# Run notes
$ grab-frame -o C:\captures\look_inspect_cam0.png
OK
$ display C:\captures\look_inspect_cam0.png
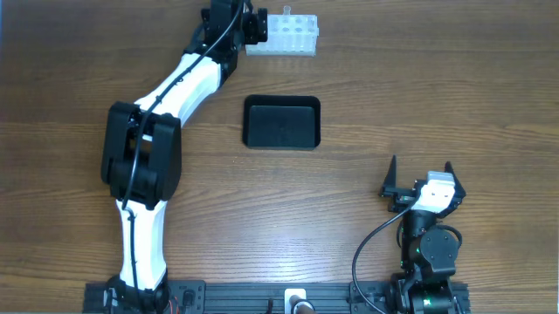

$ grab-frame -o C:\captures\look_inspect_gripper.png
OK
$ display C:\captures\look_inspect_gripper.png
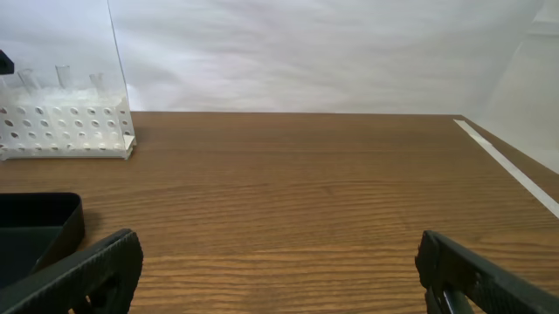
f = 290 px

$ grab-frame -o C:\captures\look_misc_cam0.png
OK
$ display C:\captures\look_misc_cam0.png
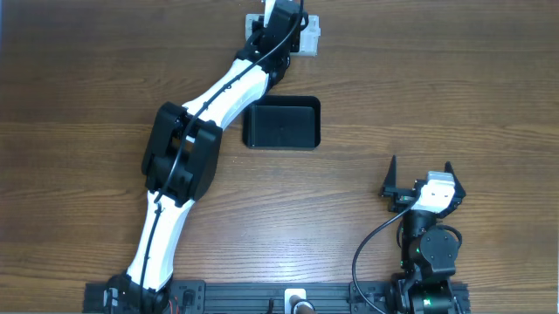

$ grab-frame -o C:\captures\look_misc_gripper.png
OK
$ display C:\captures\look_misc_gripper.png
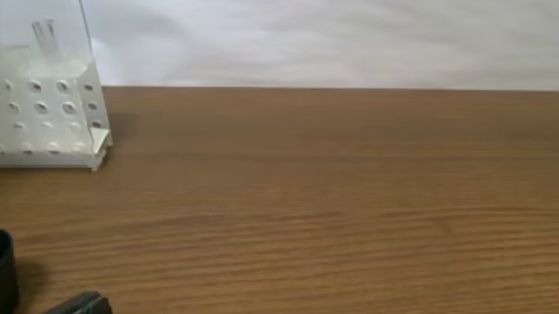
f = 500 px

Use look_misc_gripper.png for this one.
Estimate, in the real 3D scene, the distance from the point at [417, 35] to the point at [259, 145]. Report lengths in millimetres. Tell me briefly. Around 249 mm, point to point.
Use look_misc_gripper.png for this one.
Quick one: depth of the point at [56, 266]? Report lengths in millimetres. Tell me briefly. Looks like 365 mm.
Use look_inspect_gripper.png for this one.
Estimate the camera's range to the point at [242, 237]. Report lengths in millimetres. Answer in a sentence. Its depth is about 324 mm.
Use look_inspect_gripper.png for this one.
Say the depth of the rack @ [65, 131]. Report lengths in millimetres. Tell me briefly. 406 mm.
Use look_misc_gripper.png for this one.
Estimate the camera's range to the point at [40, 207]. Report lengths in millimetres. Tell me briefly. 427 mm from the camera.
